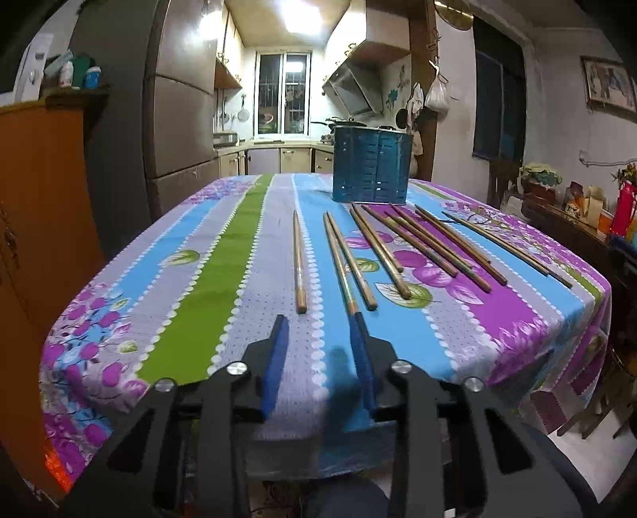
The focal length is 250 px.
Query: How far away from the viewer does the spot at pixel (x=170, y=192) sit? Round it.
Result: Approximately 28 in.
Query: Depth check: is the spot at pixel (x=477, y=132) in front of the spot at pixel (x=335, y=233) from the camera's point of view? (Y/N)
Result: N
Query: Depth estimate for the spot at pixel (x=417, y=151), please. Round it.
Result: Roughly 53 in from the viewpoint.
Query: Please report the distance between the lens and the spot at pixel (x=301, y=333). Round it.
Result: The spot at pixel (x=301, y=333) sits about 6 in away.
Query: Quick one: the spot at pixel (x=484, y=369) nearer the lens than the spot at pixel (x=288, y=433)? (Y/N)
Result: N
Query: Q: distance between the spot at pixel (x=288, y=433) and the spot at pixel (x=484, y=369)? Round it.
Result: They're about 5 in apart.
